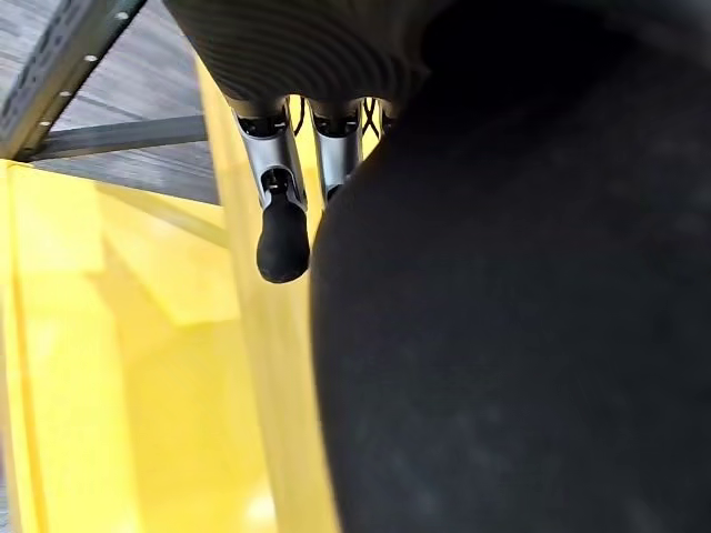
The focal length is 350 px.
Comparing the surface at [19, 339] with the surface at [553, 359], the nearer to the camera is the surface at [553, 359].
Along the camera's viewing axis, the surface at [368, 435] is 5.8cm out.
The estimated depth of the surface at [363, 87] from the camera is 7.4cm.
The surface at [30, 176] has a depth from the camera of 39.0cm.
